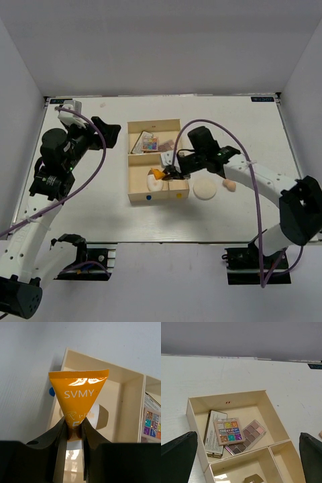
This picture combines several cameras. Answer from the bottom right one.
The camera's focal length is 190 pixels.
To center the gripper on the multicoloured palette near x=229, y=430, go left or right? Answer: left
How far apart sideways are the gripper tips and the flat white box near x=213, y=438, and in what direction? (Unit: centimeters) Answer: left: 9.8 centimeters
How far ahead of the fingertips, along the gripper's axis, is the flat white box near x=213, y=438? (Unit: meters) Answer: 0.168 meters
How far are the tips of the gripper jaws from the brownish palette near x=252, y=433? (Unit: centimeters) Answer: 37.6 centimeters
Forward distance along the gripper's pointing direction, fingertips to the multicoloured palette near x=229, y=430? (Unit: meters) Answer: 0.194 meters
